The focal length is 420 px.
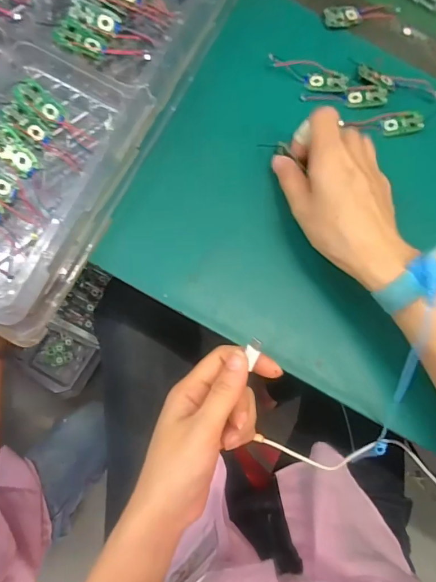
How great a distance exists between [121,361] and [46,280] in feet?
0.761

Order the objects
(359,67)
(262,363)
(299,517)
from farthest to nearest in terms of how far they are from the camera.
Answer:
(299,517) → (359,67) → (262,363)

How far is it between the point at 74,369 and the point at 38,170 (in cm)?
56.1

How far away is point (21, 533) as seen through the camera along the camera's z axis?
67.2cm

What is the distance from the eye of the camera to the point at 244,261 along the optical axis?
353 mm

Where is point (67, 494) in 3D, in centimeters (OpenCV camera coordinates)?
(-29.3, 39.8, 78.1)

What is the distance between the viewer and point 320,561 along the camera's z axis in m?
0.359

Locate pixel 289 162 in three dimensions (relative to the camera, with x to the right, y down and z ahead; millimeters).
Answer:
(57, -101, 341)

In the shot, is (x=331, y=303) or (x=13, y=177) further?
(x=331, y=303)

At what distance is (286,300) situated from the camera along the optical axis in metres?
0.349

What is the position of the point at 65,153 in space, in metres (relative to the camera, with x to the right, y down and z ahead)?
(-0.114, -0.101, 0.318)

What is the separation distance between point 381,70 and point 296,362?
27.4 cm

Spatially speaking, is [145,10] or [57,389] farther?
[57,389]

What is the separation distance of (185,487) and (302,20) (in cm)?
40.8

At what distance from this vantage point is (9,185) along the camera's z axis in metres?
0.304

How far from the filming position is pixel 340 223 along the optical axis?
0.947ft

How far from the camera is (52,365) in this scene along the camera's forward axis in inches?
31.37

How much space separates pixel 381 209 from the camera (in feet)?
0.972

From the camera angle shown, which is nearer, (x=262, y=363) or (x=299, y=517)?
(x=262, y=363)

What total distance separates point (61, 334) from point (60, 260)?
0.545 metres

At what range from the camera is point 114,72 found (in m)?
0.340

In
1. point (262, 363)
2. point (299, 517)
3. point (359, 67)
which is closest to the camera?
point (262, 363)

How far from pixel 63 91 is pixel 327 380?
30.4cm
